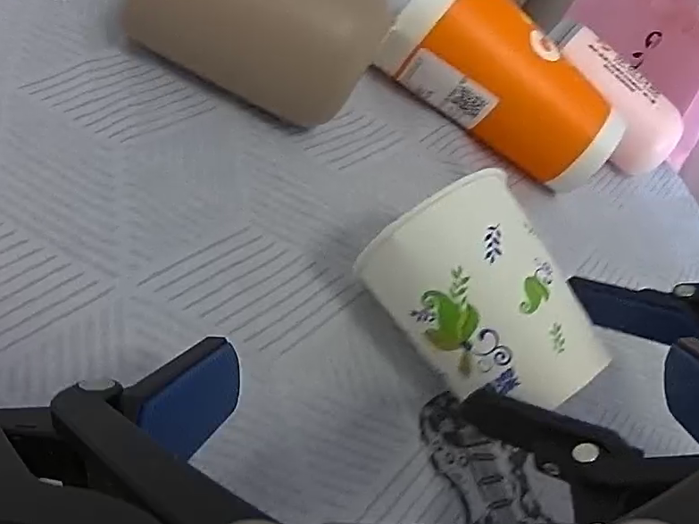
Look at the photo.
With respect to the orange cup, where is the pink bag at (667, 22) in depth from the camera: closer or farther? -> Farther.
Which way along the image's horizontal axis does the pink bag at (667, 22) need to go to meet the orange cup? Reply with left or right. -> Left.
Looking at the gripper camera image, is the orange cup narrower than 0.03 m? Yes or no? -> No.
